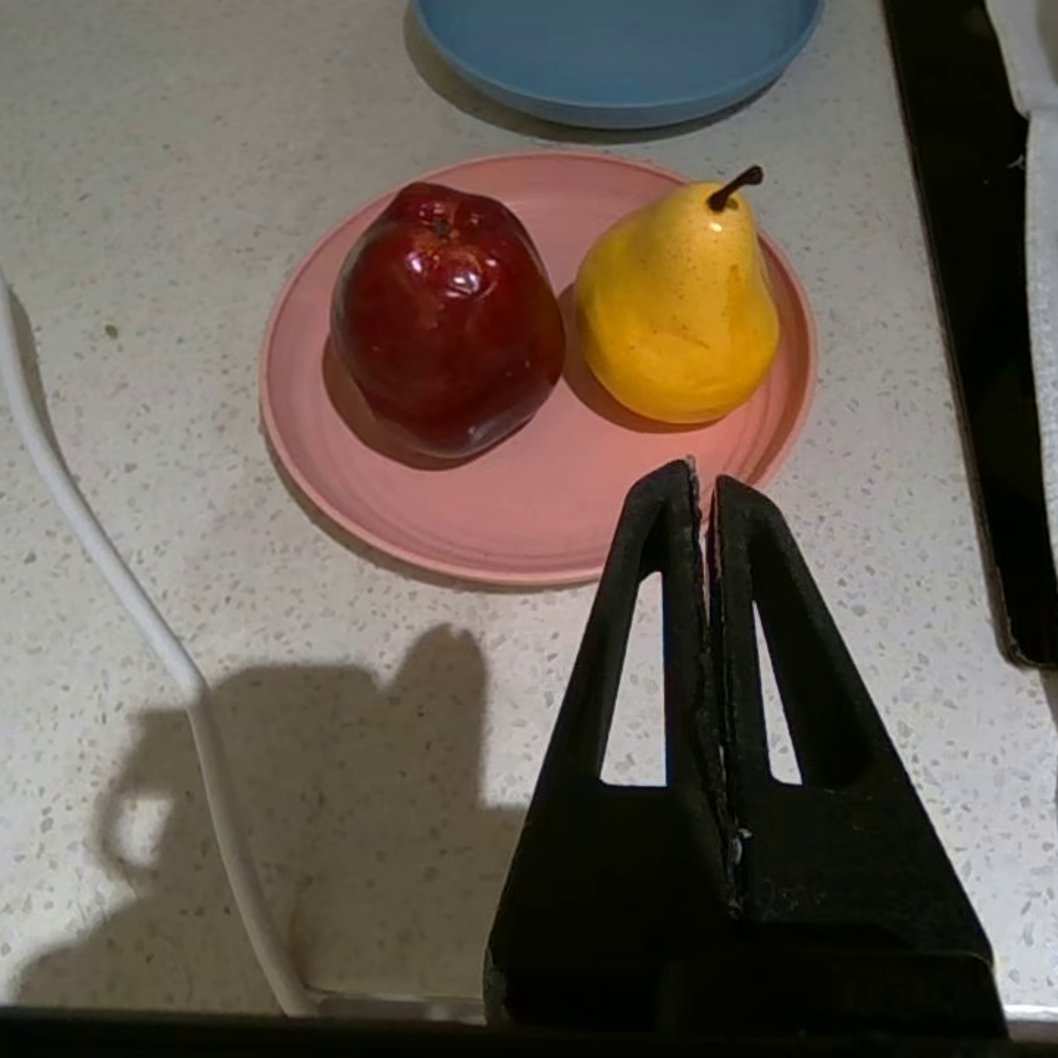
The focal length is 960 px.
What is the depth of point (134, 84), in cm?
43.1
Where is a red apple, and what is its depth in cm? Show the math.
Pixel: (443, 313)
Endpoints: (383, 212), (514, 430)
Size in pixels = √((514 - 383)² + (430 - 212)²) = 254 px
Actual size ≈ 7.4 cm
Depth = focal length × actual size / size in pixels = 960 × 7.4 / 254 = 28.0 cm
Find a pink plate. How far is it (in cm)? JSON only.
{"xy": [501, 519], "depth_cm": 31.7}
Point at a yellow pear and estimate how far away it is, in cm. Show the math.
Pixel: (678, 318)
Endpoints: (664, 195), (689, 422)
Size in pixels = √((689 - 664)² + (422 - 195)²) = 228 px
Actual size ≈ 7.1 cm
Depth = focal length × actual size / size in pixels = 960 × 7.1 / 228 = 29.9 cm
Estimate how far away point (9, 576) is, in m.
0.31
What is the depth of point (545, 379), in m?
0.30
